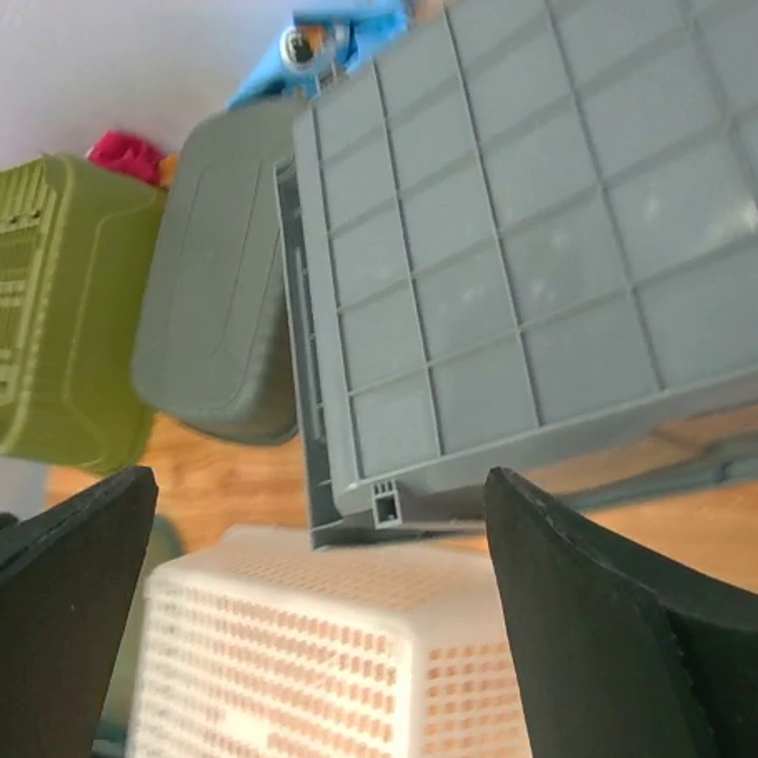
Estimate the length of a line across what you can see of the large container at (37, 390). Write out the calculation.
True size ≈ 33.8 cm
Edges: (29, 459), (90, 163)
Apparent size = √((90 - 29)² + (459 - 163)²) = 302 px
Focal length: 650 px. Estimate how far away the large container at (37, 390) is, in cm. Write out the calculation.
Distance = focal length · true size / apparent size = 650 · 33.8 / 302 = 72.7 cm
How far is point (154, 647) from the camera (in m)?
0.531
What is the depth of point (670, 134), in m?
0.269
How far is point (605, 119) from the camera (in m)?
0.290
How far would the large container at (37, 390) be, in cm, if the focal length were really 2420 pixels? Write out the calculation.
Distance = focal length · true size / apparent size = 2420 · 33.8 / 302 = 270.8 cm
